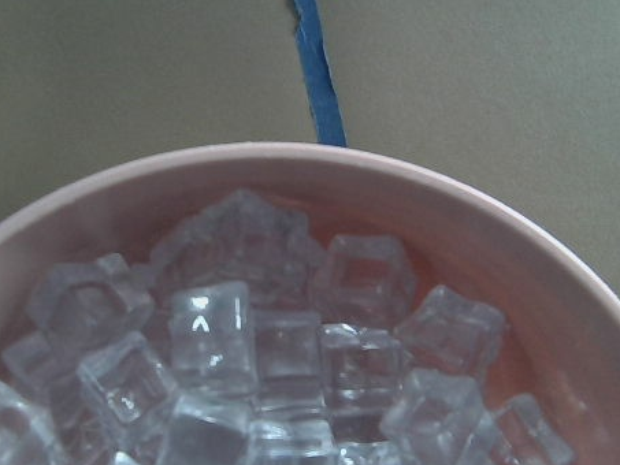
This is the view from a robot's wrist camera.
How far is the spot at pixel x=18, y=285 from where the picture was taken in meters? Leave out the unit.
0.156
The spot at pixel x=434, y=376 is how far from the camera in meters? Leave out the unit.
0.177
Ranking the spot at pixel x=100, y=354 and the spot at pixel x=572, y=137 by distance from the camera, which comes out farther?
spot at pixel x=572, y=137
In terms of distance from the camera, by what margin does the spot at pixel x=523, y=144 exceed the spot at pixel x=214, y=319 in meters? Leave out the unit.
0.073
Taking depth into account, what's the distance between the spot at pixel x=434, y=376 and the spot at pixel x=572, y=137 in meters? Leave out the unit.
0.117
